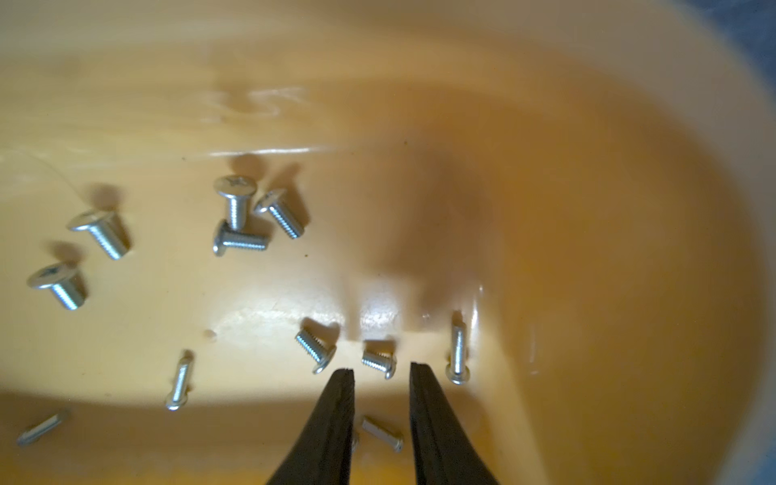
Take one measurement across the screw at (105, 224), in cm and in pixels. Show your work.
True size: about 1.0 cm
Opposite edges: (96, 239), (114, 212)
Size in the image = sqrt((114 - 96)^2 + (239 - 212)^2) = 32 px
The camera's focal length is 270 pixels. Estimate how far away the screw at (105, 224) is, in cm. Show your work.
Distance = focal length * true size / size in the image = 270 * 1.0 / 32 = 8.4 cm
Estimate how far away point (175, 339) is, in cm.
10.9
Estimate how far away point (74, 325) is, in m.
0.106
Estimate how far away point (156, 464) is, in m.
0.135
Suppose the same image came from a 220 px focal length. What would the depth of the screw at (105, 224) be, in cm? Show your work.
Distance = focal length * true size / size in the image = 220 * 1.0 / 32 = 6.9 cm
